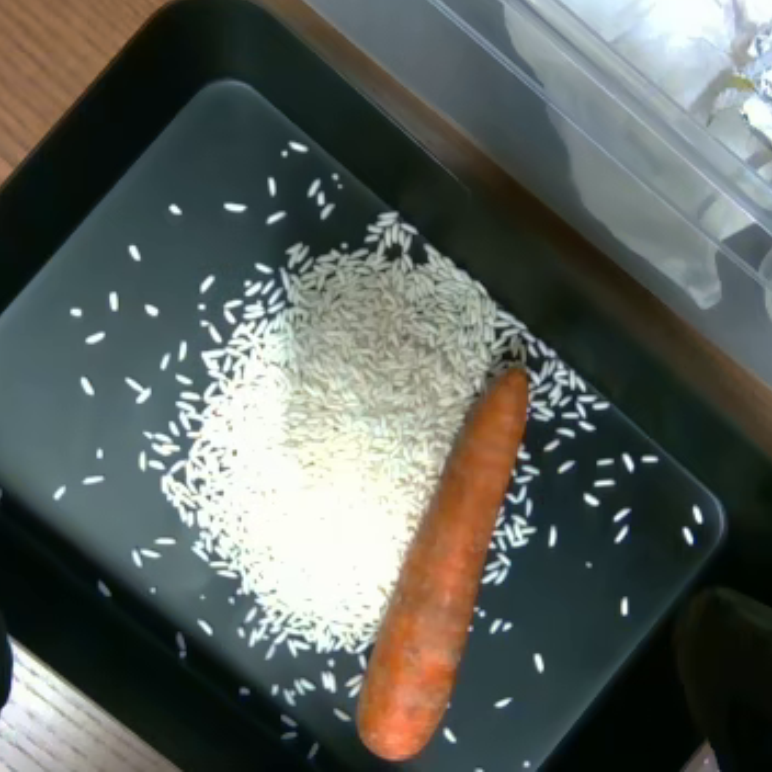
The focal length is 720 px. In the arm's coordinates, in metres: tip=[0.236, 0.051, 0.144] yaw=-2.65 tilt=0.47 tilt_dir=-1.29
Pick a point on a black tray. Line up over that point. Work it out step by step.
Black tray: at (218, 77)
Where the gripper would land: (290, 480)
Offset right in the image ≈ -0.026 m
Offset up in the image ≈ 0.136 m
Image right, in the arm's axes = (cos(yaw), sin(yaw)) = (cos(-2.65), sin(-2.65)) = (-0.882, -0.472)
Image up, in the arm's axes = (-sin(yaw), cos(yaw)) = (0.472, -0.882)
Move = offset right * image right + offset up * image up = -0.026 * (-0.882, -0.472) + 0.136 * (0.472, -0.882) = (0.087, -0.108) m
Goal = tip + move = (0.236, 0.051) + (0.087, -0.108) = (0.323, -0.057) m
Length of the move = sqrt(0.087^2 + (-0.108)^2) = 0.139 m
Lined up before moving (within 0.02 m)? 0.139 >= 0.02, so no
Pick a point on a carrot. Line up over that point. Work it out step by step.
Carrot: at (409, 683)
Where the gripper would land: (290, 480)
Offset right in the image ≈ 0.037 m
Offset up in the image ≈ -0.061 m
Image right, in the arm's axes = (cos(yaw), sin(yaw)) = (cos(-2.65), sin(-2.65)) = (-0.882, -0.472)
Image up, in the arm's axes = (-sin(yaw), cos(yaw)) = (0.472, -0.882)
Move = offset right * image right + offset up * image up = 0.037 * (-0.882, -0.472) + (-0.061) * (0.472, -0.882) = (-0.061, 0.036) m
Goal = tip + move = (0.236, 0.051) + (-0.061, 0.036) = (0.175, 0.087) m
Length of the move = sqrt((-0.061)^2 + 0.036^2) = 0.071 m
Lined up before moving (within 0.02 m)? 0.071 >= 0.02, so no
